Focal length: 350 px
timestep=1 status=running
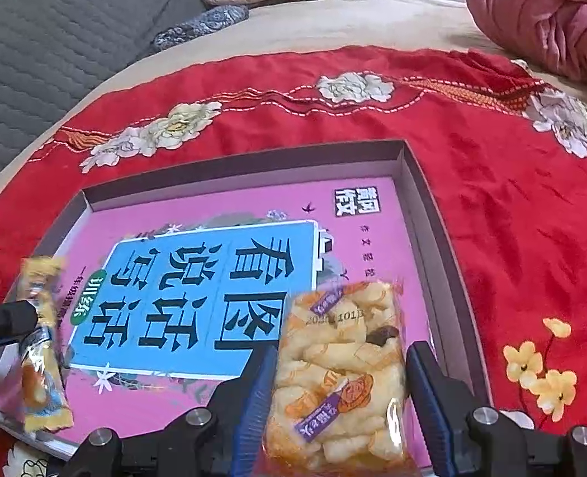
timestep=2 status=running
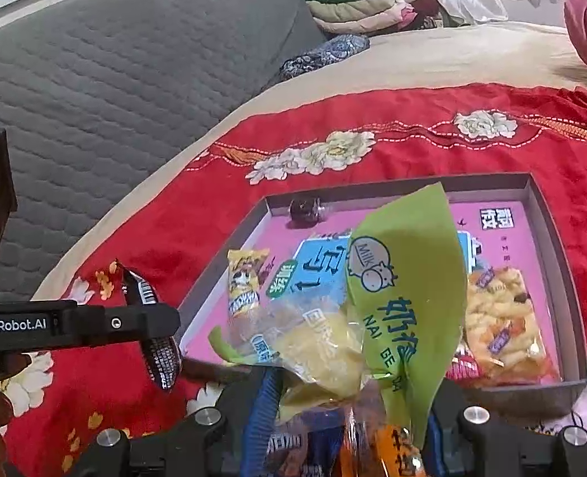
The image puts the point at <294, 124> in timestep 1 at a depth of 33.3 cm.
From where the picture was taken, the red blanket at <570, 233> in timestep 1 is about 17.5 cm away.
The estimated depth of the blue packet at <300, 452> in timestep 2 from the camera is 15.6 cm.
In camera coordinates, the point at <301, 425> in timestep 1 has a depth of 9.6 cm.
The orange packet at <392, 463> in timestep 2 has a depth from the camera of 13.4 cm.
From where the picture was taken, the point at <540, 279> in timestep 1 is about 15.6 cm away.
